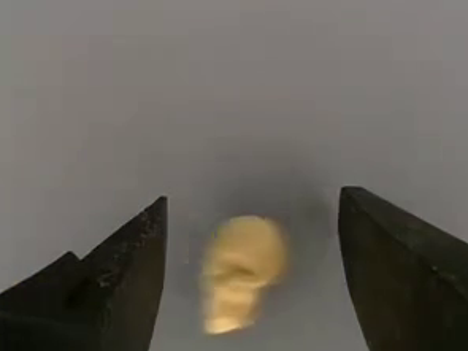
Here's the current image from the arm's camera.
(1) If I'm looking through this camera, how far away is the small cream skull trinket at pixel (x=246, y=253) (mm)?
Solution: 101 mm
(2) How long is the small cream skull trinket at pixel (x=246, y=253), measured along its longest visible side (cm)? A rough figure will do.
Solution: 2 cm
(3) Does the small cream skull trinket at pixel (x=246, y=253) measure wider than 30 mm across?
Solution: no
